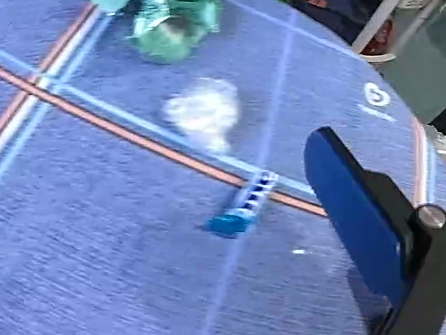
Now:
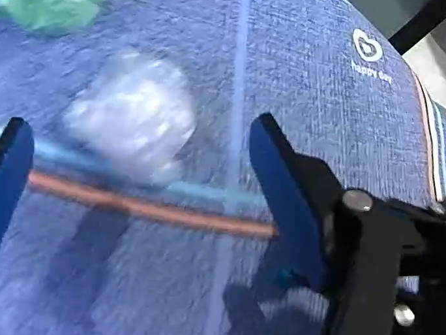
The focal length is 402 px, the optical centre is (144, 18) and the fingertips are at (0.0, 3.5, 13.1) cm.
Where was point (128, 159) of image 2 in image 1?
[196, 137]
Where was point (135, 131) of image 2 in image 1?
[203, 120]
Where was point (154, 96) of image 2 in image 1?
[216, 99]
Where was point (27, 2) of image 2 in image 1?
[149, 39]
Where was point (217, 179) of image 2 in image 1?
[252, 160]
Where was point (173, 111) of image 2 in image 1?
[226, 108]
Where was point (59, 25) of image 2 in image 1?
[164, 56]
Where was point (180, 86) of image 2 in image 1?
[232, 96]
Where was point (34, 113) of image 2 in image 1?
[143, 105]
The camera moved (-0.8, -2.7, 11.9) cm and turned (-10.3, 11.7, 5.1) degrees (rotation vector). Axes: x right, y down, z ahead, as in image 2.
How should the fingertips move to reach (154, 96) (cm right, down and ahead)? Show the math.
Same point in image 1: (216, 99)
Lens distortion: small
With the camera's turn undone = (216, 99) rotated by (10.3, -11.7, -5.1) degrees = (136, 22)
Disparity in y = 22 - 96 = -74 px
Pixels from centre = 22 - 18 = 4 px
Depth = (focal length · move down - pixels from centre · move ahead) / disparity = (402 · (-2.7) - 4 · 11.9) / (-74) = (-1085.4 - 47.6) / (-74) = -1133 / (-74) = 15.3 cm
Right of the camera = (x - centre x) · depth / focal length = (154 - 144) · 15.3 / 402 = 0.4 cm
Down from the camera = (y - centre y) · depth / focal length = (96 - 18) · 15.3 / 402 = 3.0 cm
From the fingertips = (right, down, depth) - fingertips = (0.4, 3.0, 15.3) - (0.0, 3.5, 13.1) = (0.4, -0.5, 2.2) cm
Would closing now pinch that exact spot? no
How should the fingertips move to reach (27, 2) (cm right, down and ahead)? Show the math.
Same point in image 1: (149, 39)
Lens distortion: too large to triangulate
Depth ≈ 15.4 cm
Right of the camera = (x - centre x) · depth / focal length = (27 - 144) · 15.4 / 402 = -4.5 cm
Down from the camera = (y - centre y) · depth / focal length = (2 - 18) · 15.4 / 402 = -0.6 cm
From the fingertips = (right, down, depth) - fingertips = (-4.5, -0.6, 15.4) - (0.0, 3.5, 13.1) = (-4.5, -4.1, 2.3) cm
Would closing now pinch that exact spot? no
